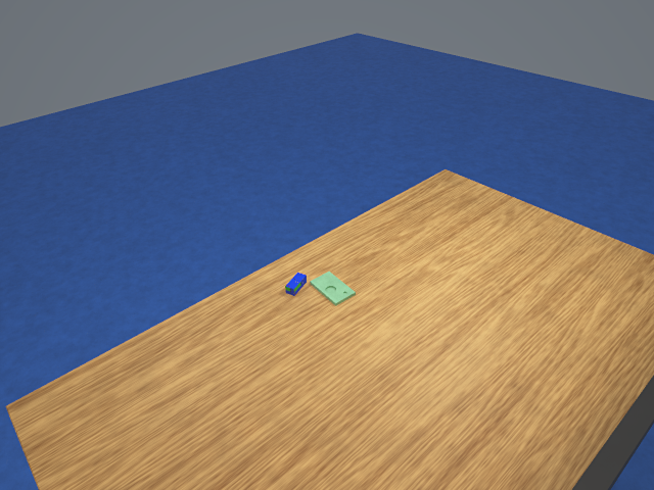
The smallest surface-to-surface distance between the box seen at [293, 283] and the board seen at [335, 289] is 1 centimetre.
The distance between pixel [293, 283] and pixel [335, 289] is 10 centimetres.
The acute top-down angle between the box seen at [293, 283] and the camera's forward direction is 30°.
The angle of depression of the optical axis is 37°.
